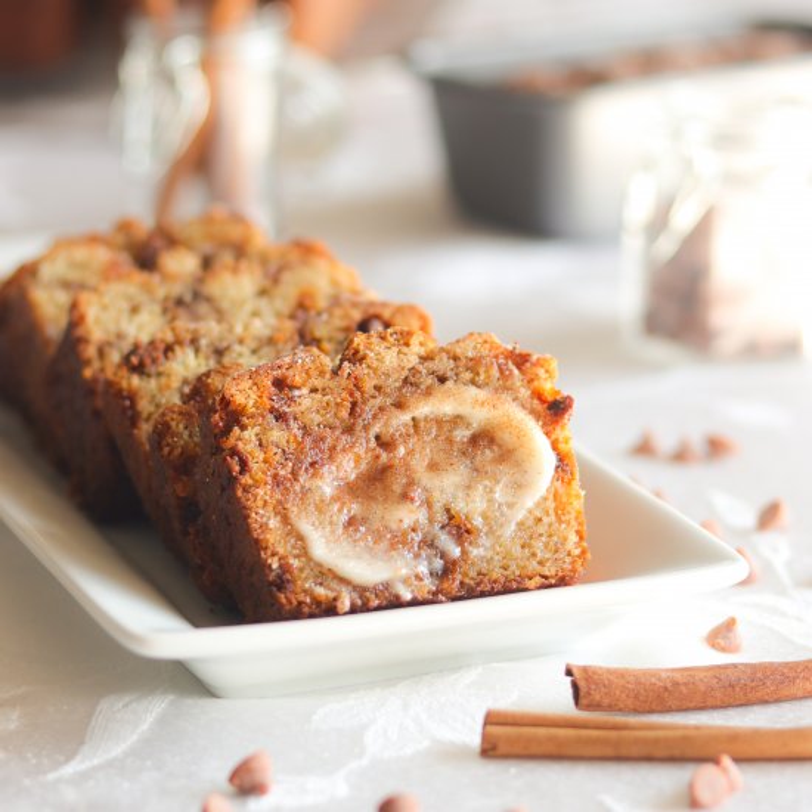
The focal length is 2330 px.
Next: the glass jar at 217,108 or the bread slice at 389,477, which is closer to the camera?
The bread slice
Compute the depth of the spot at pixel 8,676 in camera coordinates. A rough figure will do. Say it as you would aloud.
Sixty centimetres
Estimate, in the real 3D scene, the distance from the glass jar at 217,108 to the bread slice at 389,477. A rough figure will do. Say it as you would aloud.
Forty-nine centimetres
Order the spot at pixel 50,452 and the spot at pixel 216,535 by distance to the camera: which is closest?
The spot at pixel 216,535
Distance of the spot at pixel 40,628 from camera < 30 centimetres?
No
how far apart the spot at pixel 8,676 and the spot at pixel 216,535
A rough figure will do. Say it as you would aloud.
Seven centimetres
